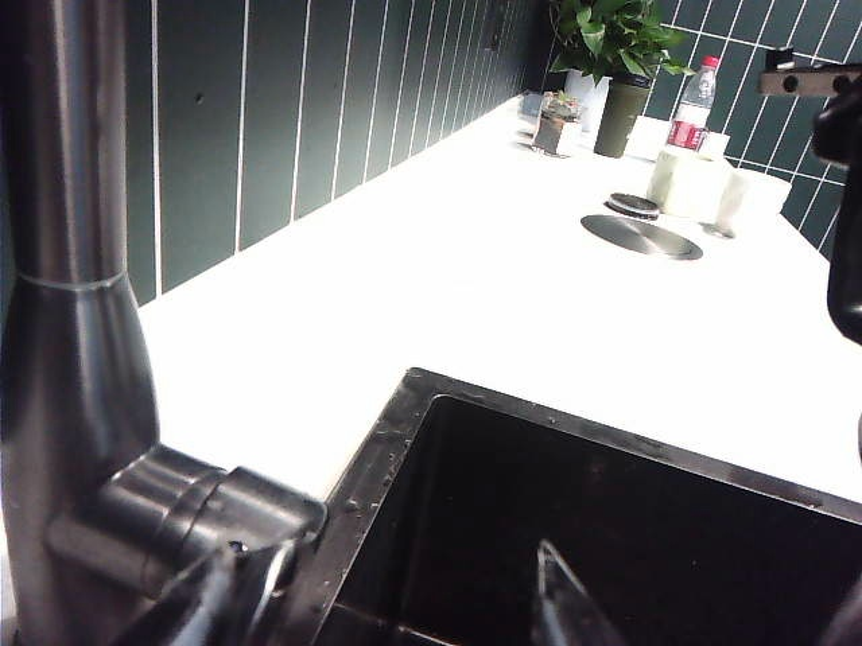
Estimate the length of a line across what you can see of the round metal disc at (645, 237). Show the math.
Real size ≈ 16.5 cm
Endpoints: (580, 221), (702, 252)
Size in the image = √((702 - 580)² + (252 - 221)²) = 126 px
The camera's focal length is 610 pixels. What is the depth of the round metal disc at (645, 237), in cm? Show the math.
Distance from the camera = focal length · real size / size in the image = 610 · 16.5 / 126 = 79.9 cm
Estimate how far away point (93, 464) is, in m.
0.163
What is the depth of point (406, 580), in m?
0.440
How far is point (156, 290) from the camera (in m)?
0.324
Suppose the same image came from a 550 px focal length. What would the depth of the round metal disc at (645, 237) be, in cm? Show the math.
Distance from the camera = focal length · real size / size in the image = 550 · 16.5 / 126 = 72.0 cm
